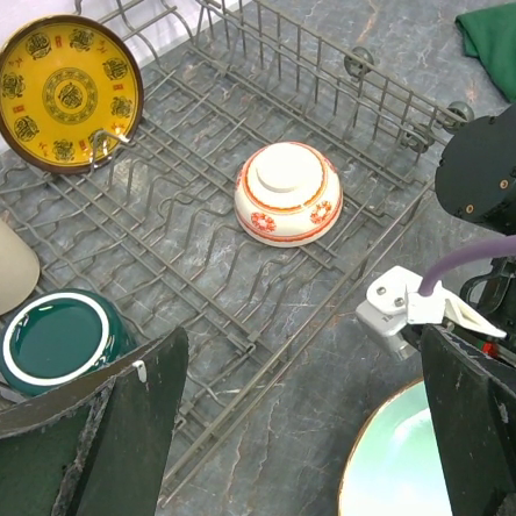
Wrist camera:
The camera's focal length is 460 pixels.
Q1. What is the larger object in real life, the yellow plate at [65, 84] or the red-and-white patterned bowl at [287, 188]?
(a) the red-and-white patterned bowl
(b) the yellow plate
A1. b

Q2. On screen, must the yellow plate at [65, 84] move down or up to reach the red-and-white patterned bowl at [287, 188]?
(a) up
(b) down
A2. b

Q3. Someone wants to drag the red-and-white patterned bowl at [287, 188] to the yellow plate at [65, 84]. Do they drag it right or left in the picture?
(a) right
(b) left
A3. b

